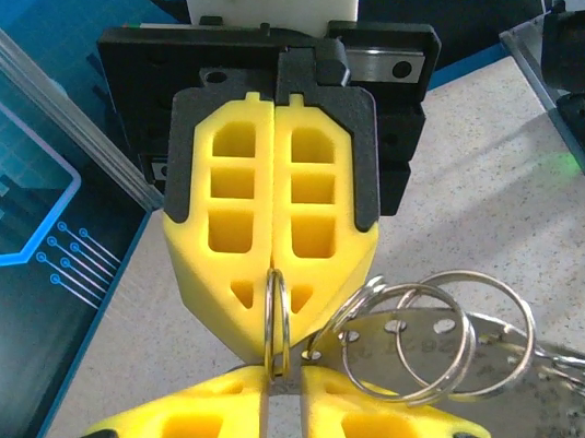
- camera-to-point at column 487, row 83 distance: 588 mm
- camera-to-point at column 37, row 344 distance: 641 mm
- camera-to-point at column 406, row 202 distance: 513 mm
